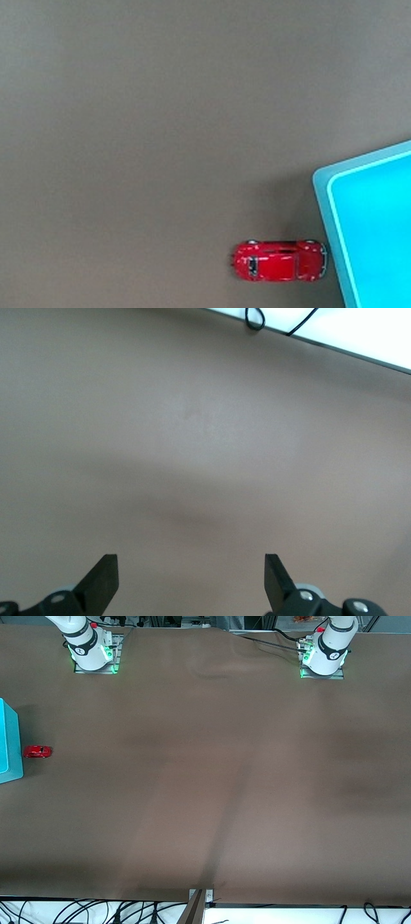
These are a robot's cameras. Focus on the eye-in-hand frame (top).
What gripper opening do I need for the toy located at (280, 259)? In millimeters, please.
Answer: around 46 millimetres
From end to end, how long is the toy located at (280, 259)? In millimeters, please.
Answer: around 111 millimetres
